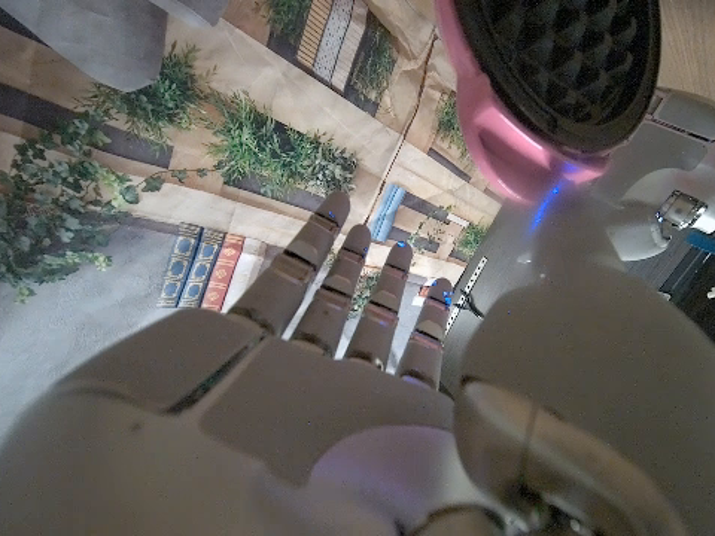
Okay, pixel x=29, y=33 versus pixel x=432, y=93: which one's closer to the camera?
pixel x=29, y=33
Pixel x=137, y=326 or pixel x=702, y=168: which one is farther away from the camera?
pixel x=137, y=326
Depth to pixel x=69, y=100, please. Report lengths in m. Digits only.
0.410
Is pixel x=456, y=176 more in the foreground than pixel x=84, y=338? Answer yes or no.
No.
